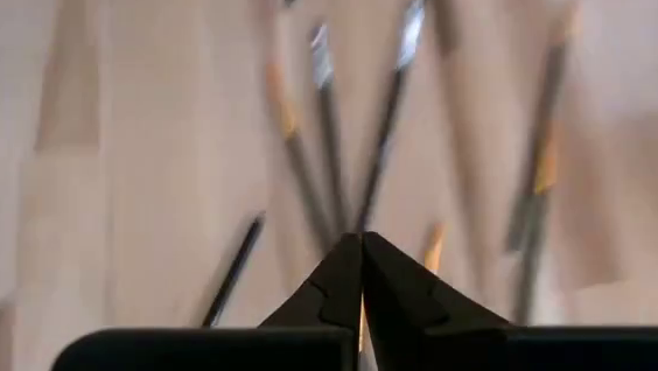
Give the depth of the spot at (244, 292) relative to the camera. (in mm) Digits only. 181
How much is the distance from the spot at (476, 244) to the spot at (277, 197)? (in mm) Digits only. 105
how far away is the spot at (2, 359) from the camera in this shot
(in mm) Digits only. 167
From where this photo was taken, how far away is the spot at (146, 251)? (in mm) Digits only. 180
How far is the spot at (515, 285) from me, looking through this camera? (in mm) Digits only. 194
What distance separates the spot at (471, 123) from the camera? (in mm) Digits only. 205
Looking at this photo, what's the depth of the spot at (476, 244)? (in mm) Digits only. 195
